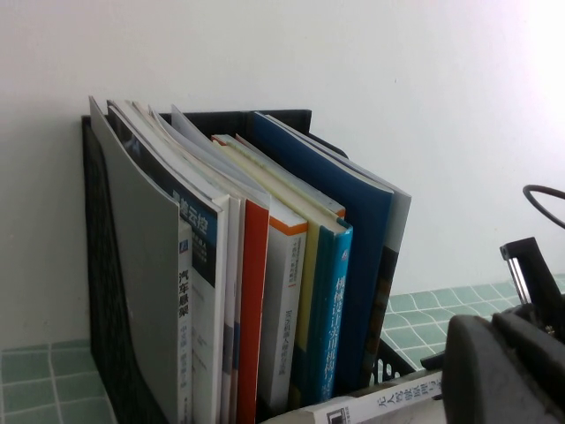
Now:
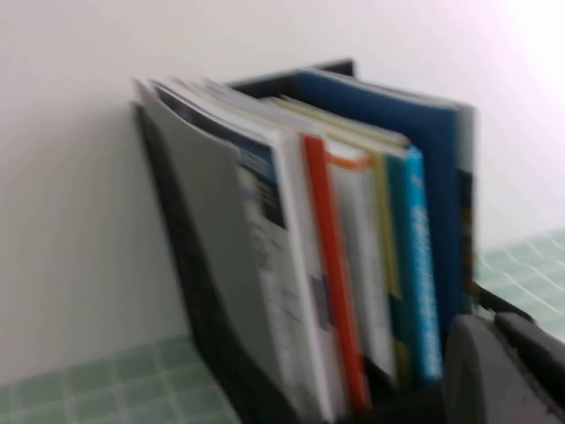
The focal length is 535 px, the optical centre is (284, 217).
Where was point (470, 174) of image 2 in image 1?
[393, 252]
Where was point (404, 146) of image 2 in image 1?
[339, 220]
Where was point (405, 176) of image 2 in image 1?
[334, 249]
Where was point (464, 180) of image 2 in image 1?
[387, 256]
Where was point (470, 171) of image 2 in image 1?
[394, 250]
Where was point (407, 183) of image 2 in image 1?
[334, 255]
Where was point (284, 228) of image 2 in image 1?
[212, 285]
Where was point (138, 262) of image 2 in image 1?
[53, 266]
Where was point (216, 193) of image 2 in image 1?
[149, 232]
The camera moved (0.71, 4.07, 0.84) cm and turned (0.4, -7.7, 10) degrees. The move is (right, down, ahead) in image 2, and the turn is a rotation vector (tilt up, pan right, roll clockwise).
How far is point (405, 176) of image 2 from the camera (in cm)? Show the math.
Same point in image 1: (334, 249)
Lens distortion: small
With the camera's turn undone = (334, 249) rotated by (-0.4, 7.7, -10) degrees = (413, 238)
Shift in y = 238 - 176 = 62 px
Pixels from centre = 238 - 217 = 21 px
Depth = (focal length * move down - pixels from centre * move ahead) / shift = (535 * 4.07 - 21 * 0.84) / 62 = (2177.45 - 17.64) / 62 = 2159.81 / 62 = 34.8 cm
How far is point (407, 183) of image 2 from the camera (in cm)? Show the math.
Same point in image 1: (334, 255)
Lens distortion: small
With the camera's turn undone = (334, 255) rotated by (-0.4, 7.7, -10) degrees = (414, 244)
Shift in y = 244 - 183 = 61 px
Pixels from centre = 244 - 217 = 27 px
Depth = (focal length * move down - pixels from centre * move ahead) / shift = (535 * 4.07 - 27 * 0.84) / 61 = (2177.45 - 22.68) / 61 = 2154.77 / 61 = 35.3 cm
